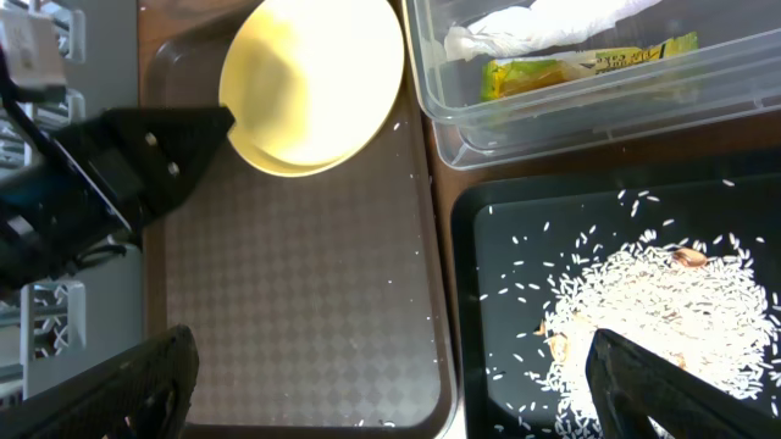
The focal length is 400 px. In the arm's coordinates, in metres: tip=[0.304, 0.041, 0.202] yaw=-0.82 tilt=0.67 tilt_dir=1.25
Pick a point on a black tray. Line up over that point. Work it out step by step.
Black tray: pixel (714, 209)
Where the gripper would land: (488, 305)
Gap right in the picture ≈ 0.141 m
Gap up in the picture ≈ 0.061 m
Picture right, in the arm's axes = (cos(yaw), sin(yaw)) = (cos(-0.82), sin(-0.82)) = (0.682, -0.731)
Picture up, in the arm's axes = (-sin(yaw), cos(yaw)) = (0.731, 0.682)
Move = gap right × picture right + gap up × picture up = 0.141 × (0.682, -0.731) + 0.061 × (0.731, 0.682) = (0.141, -0.061) m
Goal = tip + move = (0.304, 0.041) + (0.141, -0.061) = (0.445, -0.020) m
Length of the move = √(0.141² + (-0.061)²) = 0.154 m
Lined up before moving (within 0.02 m)? 0.154 ≥ 0.02, so no
